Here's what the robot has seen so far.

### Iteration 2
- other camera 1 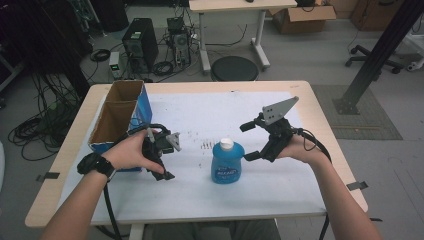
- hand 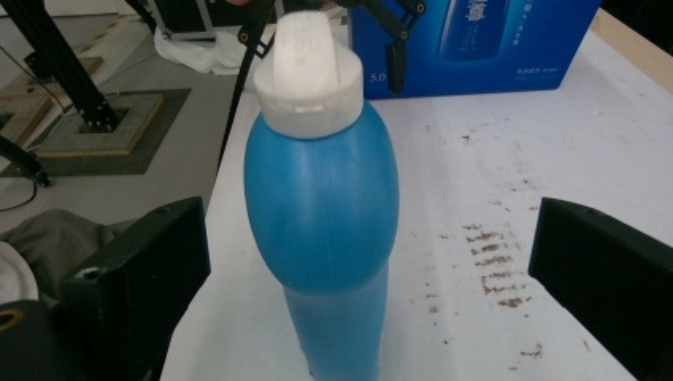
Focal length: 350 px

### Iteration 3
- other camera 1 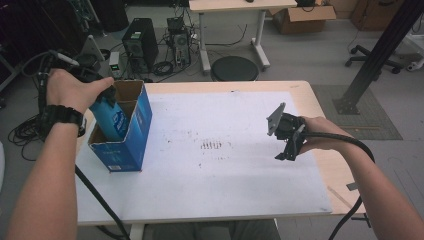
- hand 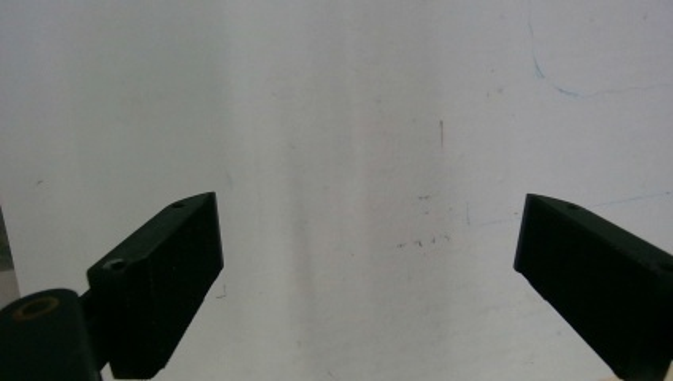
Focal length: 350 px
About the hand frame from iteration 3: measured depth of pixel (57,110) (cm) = 17
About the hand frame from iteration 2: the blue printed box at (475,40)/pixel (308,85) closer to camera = pixel (308,85)
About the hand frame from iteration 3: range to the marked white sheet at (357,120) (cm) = 20
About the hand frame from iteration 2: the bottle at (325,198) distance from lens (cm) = 10
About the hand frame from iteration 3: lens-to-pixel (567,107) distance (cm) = 22
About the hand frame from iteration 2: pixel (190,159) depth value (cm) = 138
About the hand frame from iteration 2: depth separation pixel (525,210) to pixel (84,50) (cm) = 185
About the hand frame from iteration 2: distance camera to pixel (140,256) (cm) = 7
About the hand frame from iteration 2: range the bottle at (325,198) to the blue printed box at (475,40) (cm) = 34
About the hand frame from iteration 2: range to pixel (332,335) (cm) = 14
